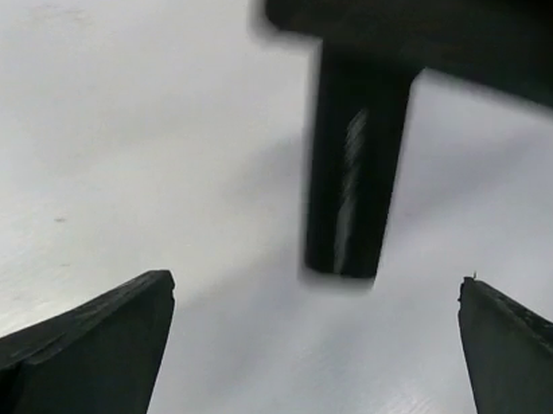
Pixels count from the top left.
Input: Depth check: is point [366, 278] in front of point [166, 328] from the camera's point of view? True or false?
Output: false
Input: 62 mm: is point [421, 67] farther than that from the camera? True or false?
Output: true
Input: Quick one: depth of point [215, 110]? (Unit: mm)
Output: 311
Input: Does point [526, 411] or point [292, 375] sit farther from the camera?
Output: point [292, 375]
Input: Does the gap between the lens and point [333, 242] exceed 300 mm? True or false?
Output: false
Input: dist point [366, 278] to point [421, 67]? (Unit: mm)
Output: 74
